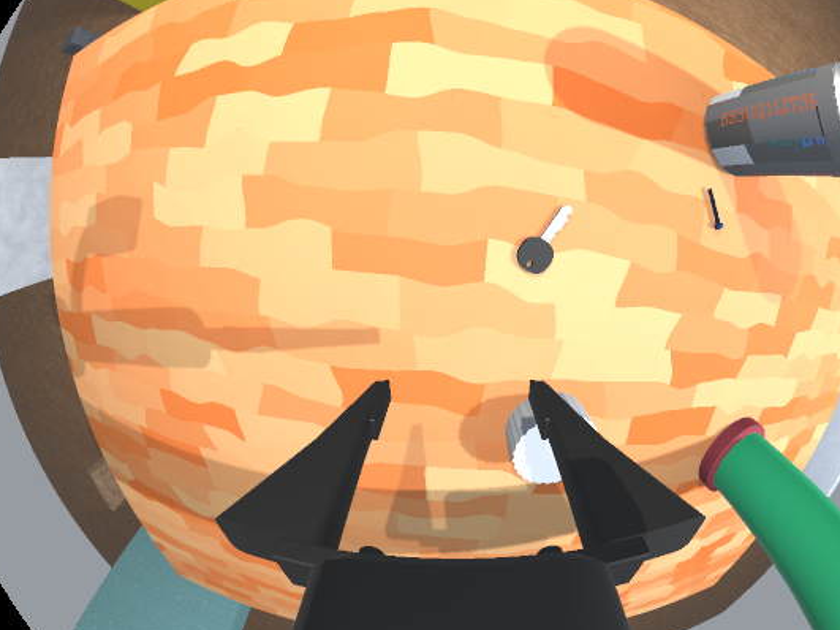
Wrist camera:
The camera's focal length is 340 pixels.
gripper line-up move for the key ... Right: 1.9 in and up: 2.1 in
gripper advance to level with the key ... 2.8 in
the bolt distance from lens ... 7.5 in
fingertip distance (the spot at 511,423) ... 3.8 in
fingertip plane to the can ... 0.5 in
